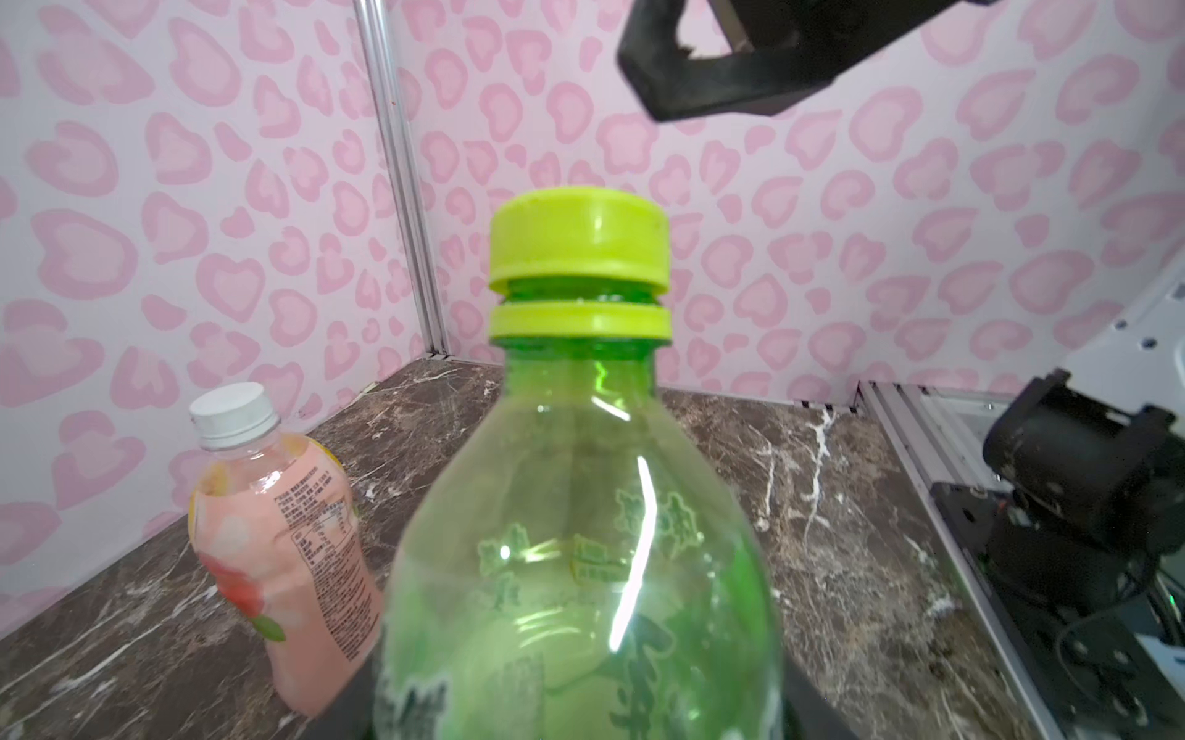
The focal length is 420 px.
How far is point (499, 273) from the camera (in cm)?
6.2
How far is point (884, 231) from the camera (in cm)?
53.0
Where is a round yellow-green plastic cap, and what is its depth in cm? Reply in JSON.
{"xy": [586, 232], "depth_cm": 5.7}
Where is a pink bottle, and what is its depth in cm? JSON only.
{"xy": [273, 520], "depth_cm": 19.9}
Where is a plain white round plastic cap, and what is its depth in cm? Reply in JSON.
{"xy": [232, 414], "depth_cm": 19.1}
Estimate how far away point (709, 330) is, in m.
0.654
